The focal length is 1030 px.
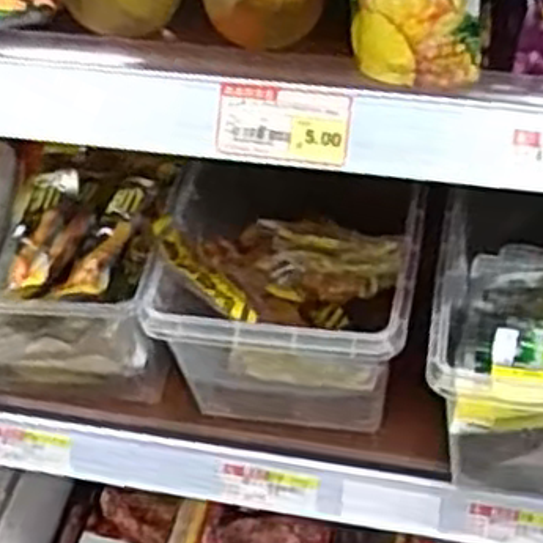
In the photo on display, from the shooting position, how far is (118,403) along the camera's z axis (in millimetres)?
722

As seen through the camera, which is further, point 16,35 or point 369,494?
point 369,494

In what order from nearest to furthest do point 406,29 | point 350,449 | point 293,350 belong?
point 406,29 → point 293,350 → point 350,449

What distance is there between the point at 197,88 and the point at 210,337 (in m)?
0.157

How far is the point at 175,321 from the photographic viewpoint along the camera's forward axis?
62.2 centimetres

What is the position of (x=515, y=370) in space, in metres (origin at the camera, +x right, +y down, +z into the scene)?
(0.137, 0.056, 0.574)

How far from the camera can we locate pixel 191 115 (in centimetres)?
54.5

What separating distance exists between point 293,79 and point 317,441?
0.898 feet

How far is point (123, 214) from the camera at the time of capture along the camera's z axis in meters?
0.709

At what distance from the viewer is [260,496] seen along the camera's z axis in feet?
2.318

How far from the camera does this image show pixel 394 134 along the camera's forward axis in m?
0.521

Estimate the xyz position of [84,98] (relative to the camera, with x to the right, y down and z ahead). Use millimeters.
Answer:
(-98, -92, 551)

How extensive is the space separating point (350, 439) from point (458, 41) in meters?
0.295

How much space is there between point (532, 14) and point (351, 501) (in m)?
0.346

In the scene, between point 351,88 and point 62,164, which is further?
point 62,164

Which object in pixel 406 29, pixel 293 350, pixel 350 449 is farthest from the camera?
pixel 350 449

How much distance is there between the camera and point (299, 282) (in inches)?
28.12

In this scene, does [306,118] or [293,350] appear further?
[293,350]

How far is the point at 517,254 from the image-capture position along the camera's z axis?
738 millimetres

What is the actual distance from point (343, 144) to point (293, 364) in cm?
17.7

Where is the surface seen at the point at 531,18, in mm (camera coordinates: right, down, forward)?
(135, -132, 521)

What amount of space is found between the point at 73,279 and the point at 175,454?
0.141m

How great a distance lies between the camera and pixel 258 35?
0.604 meters
